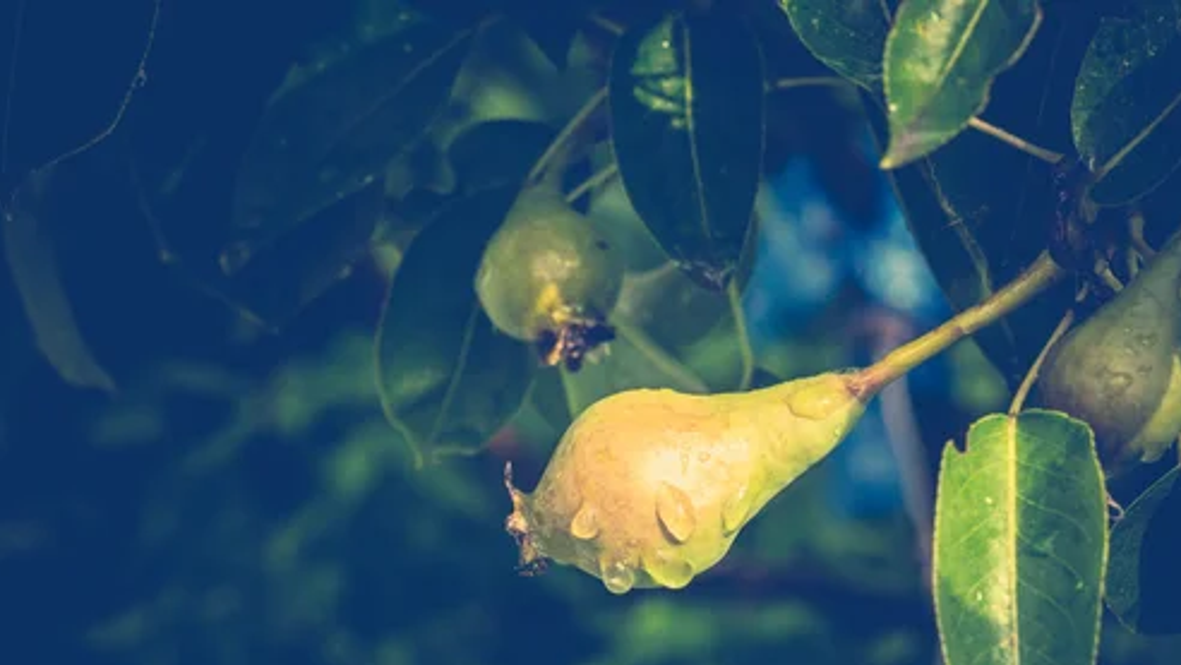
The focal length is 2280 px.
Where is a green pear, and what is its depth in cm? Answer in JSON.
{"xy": [1131, 363], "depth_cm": 29.7}
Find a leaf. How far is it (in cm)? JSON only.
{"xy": [1021, 603], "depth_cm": 29.7}
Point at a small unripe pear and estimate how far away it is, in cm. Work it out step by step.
Pixel: (673, 476)
Edge pixels: (519, 543), (860, 399)
Size in pixels = √((860 - 519)² + (543 - 399)²) = 370 px
Real size ≈ 5.1 cm
Depth = focal length · real size / size in pixels = 2280 · 5.1 / 370 = 31.4 cm
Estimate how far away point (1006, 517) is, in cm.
30.4
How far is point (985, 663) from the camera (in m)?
0.294
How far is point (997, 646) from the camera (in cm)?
29.5
